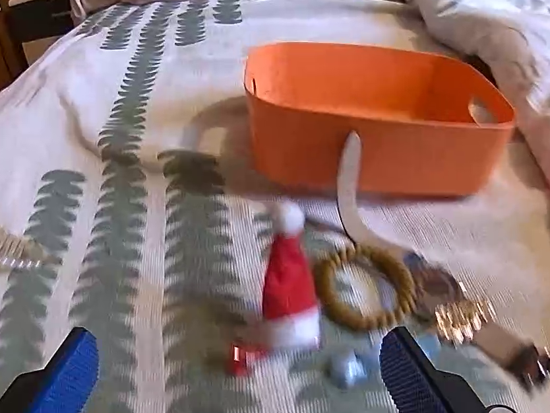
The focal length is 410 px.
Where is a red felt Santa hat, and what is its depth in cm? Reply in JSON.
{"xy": [290, 302], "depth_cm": 18.0}
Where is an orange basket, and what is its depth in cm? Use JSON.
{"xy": [433, 126], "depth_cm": 21.9}
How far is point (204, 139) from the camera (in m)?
0.35
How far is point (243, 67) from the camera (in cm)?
45.4
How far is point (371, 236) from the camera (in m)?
0.25
